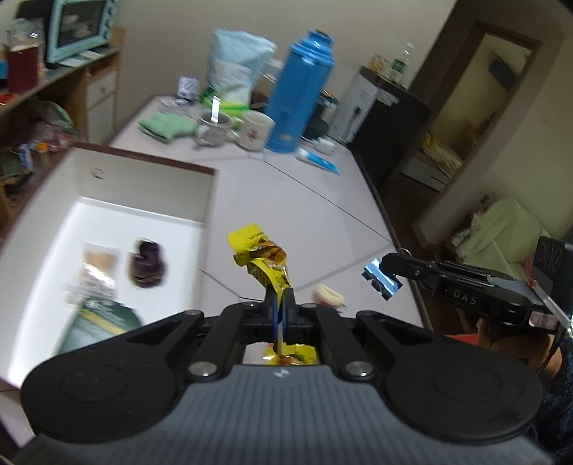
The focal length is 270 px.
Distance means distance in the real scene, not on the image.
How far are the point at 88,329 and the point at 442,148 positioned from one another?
421.7 centimetres

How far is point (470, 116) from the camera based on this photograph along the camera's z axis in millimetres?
3336

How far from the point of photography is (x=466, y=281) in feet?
0.591

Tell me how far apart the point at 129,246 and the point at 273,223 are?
0.905 ft

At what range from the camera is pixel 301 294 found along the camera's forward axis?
42.9cm

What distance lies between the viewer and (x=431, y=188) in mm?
3344

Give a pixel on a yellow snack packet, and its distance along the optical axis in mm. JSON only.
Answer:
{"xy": [263, 259], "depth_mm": 156}

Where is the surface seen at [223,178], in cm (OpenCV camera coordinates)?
(-12.6, -10.6, 56.2)

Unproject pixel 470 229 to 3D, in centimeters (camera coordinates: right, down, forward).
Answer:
(153.3, 1.6, 177.5)

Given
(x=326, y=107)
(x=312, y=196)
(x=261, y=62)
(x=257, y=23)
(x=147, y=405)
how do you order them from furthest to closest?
(x=257, y=23) > (x=326, y=107) > (x=261, y=62) > (x=312, y=196) > (x=147, y=405)

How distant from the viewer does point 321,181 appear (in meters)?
0.707

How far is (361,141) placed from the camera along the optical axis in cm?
108.6

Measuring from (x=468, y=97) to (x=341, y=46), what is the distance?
3601mm

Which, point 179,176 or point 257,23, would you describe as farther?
point 257,23

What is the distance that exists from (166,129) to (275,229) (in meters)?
0.362

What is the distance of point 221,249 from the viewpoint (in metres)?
0.432

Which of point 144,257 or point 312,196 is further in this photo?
point 312,196

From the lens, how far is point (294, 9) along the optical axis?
2.951ft
